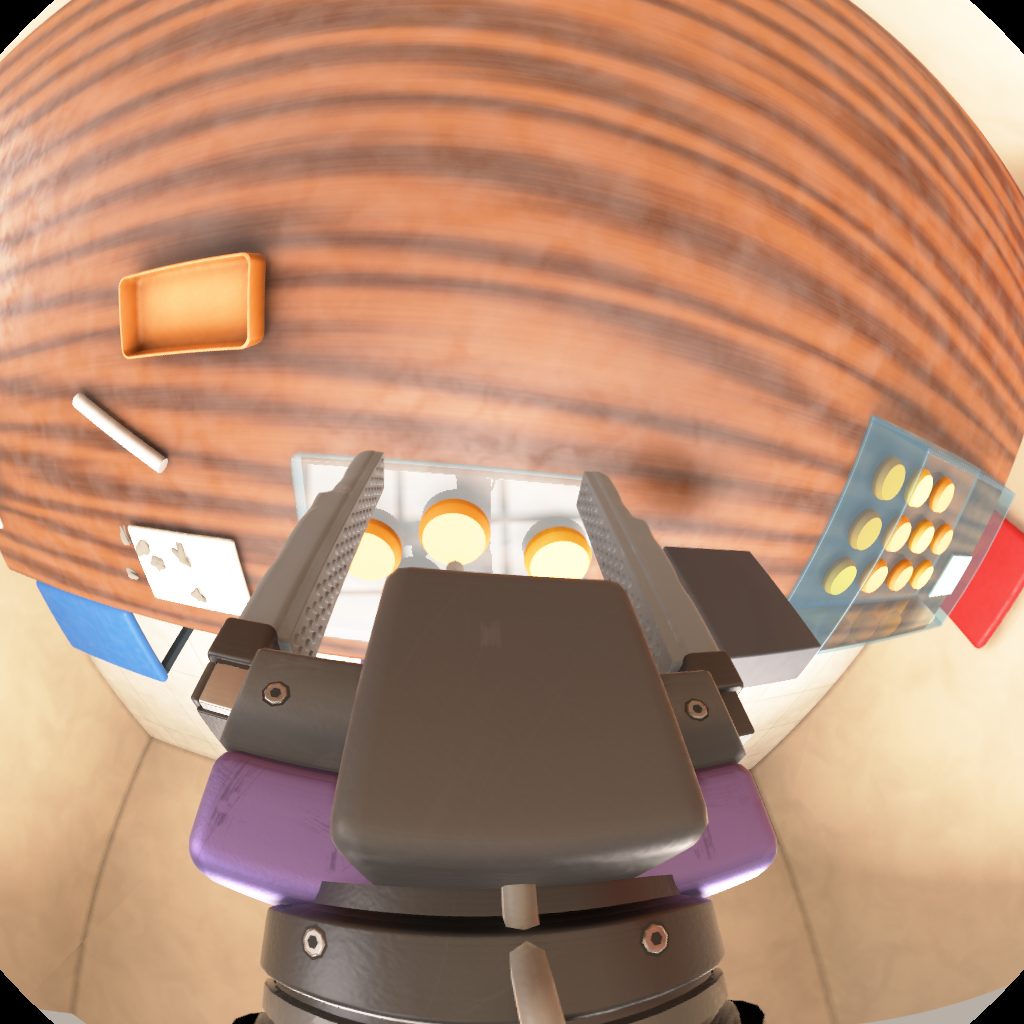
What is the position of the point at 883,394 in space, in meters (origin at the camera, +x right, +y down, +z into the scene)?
(0.450, -0.142, 0.344)

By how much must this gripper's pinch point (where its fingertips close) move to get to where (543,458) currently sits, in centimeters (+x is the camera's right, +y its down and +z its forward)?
(4.0, -3.5, 20.2)

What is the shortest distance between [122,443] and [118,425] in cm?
2.2

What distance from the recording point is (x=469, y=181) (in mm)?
244

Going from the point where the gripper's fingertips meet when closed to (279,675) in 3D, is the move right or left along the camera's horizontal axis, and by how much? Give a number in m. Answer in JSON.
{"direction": "left", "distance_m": 0.025}

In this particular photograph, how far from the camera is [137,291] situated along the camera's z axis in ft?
0.78

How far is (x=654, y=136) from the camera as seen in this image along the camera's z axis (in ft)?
0.73

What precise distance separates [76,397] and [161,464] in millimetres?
157

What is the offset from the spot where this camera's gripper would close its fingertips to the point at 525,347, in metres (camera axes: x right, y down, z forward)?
(0.023, -0.120, 0.150)

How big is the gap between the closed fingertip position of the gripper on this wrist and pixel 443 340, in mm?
194

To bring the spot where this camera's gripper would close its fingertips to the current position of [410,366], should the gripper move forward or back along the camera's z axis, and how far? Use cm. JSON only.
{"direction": "forward", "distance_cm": 15.1}

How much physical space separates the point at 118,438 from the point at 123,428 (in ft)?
0.04

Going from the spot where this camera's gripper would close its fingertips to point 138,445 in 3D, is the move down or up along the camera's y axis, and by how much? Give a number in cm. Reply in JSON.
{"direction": "up", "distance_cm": 5.7}

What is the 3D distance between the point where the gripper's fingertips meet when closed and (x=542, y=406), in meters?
0.20

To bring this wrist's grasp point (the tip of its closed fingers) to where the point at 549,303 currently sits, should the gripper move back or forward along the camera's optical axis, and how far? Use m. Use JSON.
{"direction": "forward", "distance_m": 0.132}

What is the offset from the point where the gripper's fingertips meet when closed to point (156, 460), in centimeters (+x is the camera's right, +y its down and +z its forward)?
(-36.1, -4.0, 15.2)

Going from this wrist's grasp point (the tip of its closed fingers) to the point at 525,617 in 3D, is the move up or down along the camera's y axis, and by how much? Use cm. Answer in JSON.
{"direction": "down", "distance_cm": 2.5}

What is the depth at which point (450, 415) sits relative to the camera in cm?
34.3

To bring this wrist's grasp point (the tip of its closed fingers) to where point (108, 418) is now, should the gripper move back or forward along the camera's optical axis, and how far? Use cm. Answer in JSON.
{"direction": "forward", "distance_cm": 12.4}

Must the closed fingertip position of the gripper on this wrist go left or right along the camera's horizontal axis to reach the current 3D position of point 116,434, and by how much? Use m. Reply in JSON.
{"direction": "left", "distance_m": 0.414}
